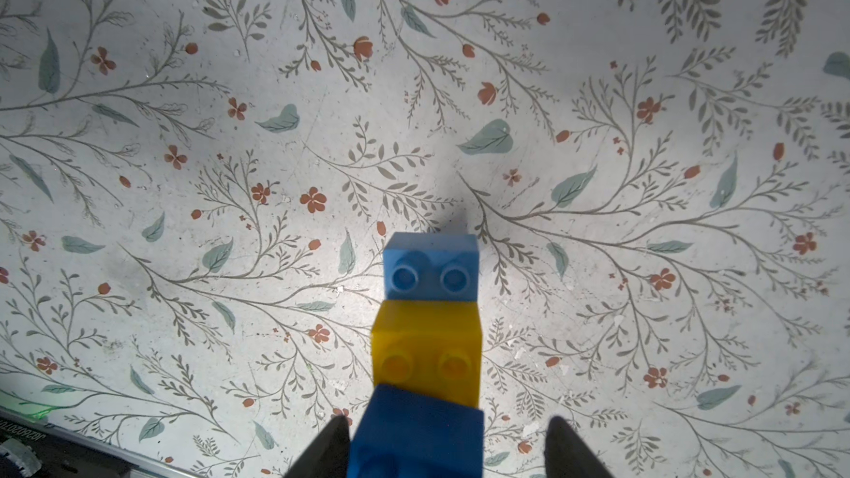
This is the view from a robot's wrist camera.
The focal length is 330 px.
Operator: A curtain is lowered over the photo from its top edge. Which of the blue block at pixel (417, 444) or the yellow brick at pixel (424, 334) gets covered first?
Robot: the yellow brick
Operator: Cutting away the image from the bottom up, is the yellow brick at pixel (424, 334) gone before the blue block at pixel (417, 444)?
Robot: no
